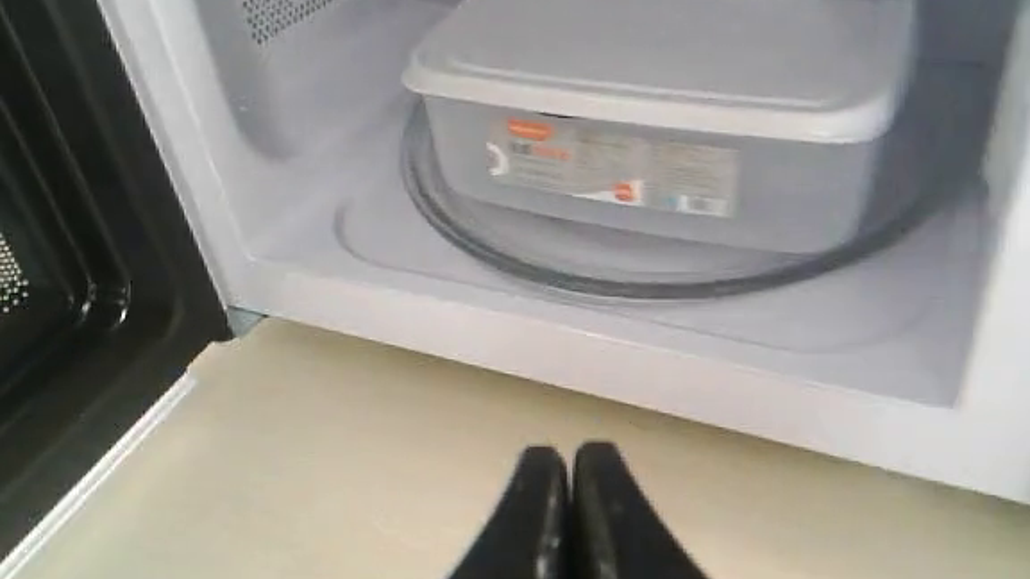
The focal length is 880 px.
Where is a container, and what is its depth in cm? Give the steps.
Pixel: (689, 99)
Edges: (409, 68), (893, 119)
Size in the image = √((893 − 409)² + (119 − 68)²) = 487 px
Real size ≈ 17.7 cm
Depth = focal length × real size / size in the image = 880 × 17.7 / 487 = 32.0 cm
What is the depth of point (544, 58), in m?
0.333
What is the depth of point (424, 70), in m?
0.336
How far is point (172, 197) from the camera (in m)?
0.336
